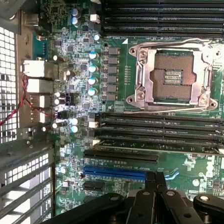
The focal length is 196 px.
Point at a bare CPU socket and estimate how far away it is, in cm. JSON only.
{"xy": [172, 75], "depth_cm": 21.7}
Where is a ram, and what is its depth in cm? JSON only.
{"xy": [160, 144], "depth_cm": 22.7}
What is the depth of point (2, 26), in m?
0.181
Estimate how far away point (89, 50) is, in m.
0.227
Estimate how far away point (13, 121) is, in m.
0.202
